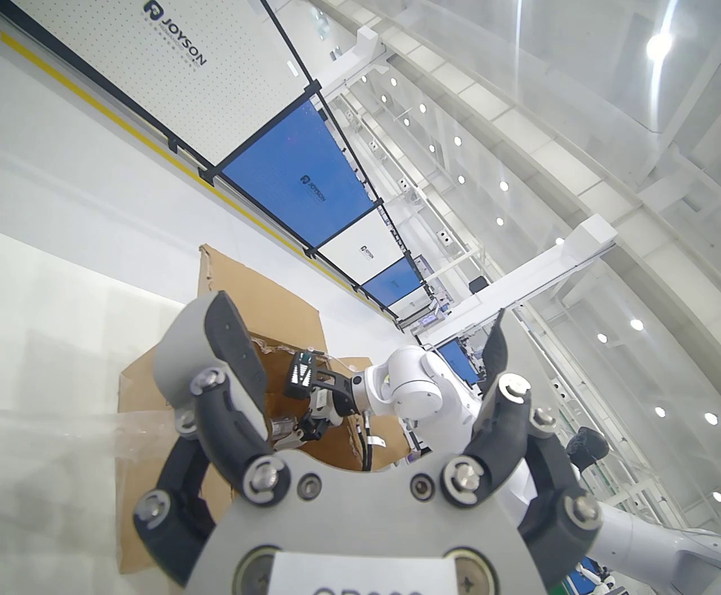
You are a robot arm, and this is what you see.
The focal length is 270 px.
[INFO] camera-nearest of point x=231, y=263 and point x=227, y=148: point x=231, y=263
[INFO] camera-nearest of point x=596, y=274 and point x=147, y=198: point x=147, y=198
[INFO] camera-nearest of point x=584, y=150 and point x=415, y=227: point x=584, y=150
